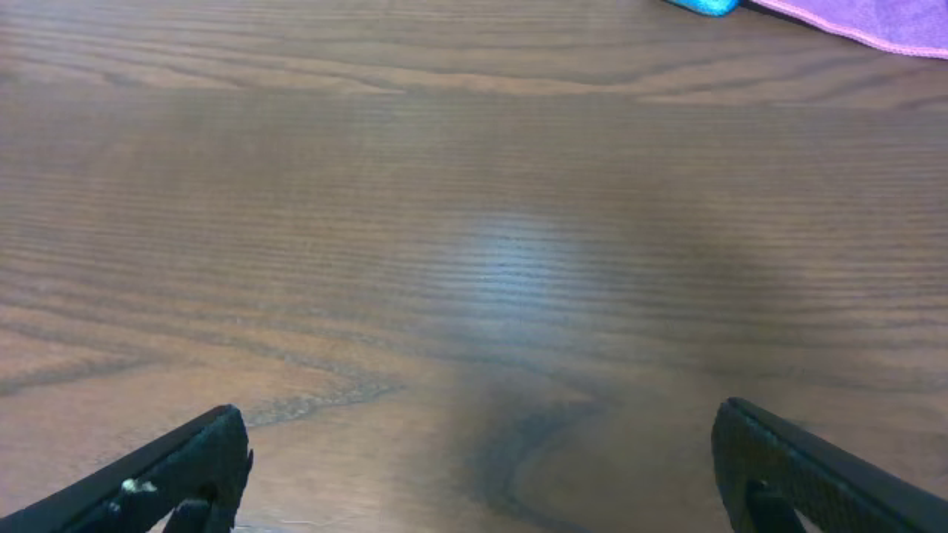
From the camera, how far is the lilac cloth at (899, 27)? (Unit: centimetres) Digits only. 29.5
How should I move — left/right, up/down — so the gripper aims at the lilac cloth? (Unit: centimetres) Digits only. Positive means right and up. 26.4, 8.2
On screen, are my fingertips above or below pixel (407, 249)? below
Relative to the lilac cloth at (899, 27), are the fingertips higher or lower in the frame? lower
